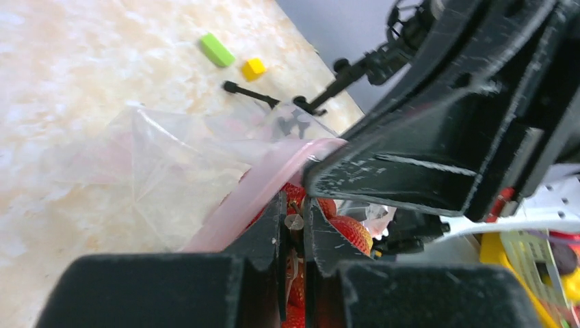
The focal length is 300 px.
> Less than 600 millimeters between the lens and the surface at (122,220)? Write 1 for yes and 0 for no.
1
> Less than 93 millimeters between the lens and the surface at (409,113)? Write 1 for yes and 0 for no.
0
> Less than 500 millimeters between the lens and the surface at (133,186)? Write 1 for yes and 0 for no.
1
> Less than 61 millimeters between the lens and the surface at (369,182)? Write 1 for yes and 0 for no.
0
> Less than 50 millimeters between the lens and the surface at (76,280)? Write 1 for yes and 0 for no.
1
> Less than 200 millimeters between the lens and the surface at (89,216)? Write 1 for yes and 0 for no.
0
